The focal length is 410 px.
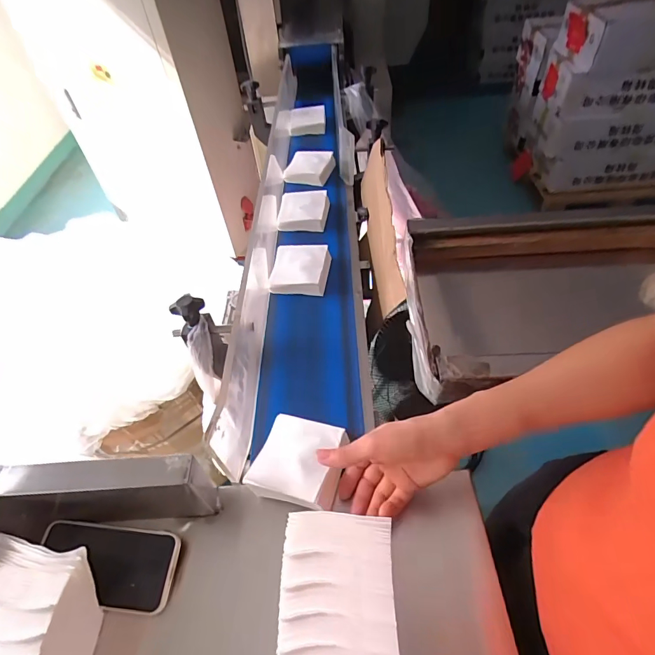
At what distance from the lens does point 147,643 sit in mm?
413

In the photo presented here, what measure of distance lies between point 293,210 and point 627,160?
7.521ft

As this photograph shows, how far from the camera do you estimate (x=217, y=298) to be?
2.18m

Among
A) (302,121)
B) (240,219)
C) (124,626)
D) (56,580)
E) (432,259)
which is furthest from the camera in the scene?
(240,219)

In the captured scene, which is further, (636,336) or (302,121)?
(302,121)

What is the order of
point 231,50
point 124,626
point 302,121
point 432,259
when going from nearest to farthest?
point 124,626 < point 432,259 < point 302,121 < point 231,50

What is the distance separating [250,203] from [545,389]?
6.183 feet

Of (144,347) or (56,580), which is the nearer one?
(56,580)

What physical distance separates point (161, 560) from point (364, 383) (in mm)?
379

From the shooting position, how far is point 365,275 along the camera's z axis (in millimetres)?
780

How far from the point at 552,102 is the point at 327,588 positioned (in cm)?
244.5

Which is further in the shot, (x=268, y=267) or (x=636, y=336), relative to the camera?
(x=268, y=267)

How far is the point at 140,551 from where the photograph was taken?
0.45 metres

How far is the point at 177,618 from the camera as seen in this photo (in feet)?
1.40

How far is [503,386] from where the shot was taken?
0.40 m

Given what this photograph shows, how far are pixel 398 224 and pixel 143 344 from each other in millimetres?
905

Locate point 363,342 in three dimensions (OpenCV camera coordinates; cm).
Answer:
(6.1, 2.6, 70.7)

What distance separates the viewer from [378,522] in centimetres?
37.9

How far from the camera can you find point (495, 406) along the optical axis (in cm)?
39.5

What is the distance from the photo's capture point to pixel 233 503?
490 millimetres

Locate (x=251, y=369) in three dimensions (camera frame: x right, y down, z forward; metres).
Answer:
(-0.102, 0.057, 0.558)

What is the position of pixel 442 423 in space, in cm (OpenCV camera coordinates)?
(10.9, 9.1, 39.5)

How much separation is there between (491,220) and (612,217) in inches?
7.32
